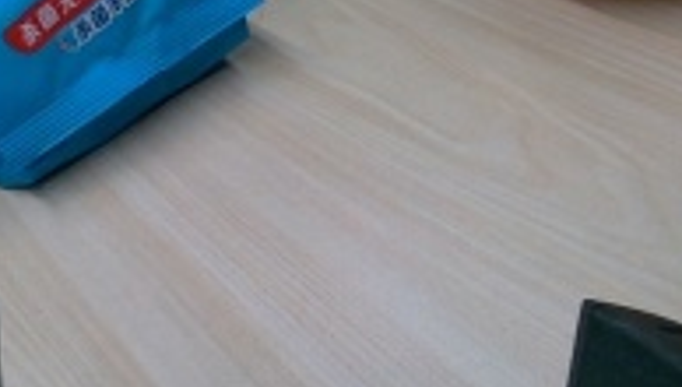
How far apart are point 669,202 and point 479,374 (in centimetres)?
8.0

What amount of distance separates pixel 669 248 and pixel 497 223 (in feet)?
0.14

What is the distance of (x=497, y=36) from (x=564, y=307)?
129mm

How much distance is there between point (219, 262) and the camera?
0.22 metres

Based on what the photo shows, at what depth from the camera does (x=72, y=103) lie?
0.814 ft

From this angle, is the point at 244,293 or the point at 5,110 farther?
the point at 5,110

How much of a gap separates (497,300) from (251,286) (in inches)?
2.56

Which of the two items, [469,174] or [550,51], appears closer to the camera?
[469,174]

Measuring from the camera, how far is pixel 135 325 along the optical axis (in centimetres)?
20.3

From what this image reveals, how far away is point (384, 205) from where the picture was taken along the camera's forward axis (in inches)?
9.23

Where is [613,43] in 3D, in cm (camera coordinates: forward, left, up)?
(29.1, -9.1, 5.0)

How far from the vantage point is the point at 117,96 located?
0.26 m

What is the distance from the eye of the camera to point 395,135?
0.26 metres

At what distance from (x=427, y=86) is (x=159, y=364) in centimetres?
14.1

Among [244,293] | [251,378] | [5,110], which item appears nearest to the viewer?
[251,378]

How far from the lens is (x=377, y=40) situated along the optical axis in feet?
1.00

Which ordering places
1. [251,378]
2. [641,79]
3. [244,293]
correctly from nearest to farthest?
[251,378], [244,293], [641,79]

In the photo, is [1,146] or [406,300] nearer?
[406,300]

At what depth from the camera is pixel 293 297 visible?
20.9cm

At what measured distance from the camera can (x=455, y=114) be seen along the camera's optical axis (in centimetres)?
26.6

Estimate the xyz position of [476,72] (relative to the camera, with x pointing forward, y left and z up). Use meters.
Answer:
(0.284, -0.045, 0.041)

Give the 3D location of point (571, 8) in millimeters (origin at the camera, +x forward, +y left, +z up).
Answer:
(311, -83, 67)

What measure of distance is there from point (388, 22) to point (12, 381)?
199mm
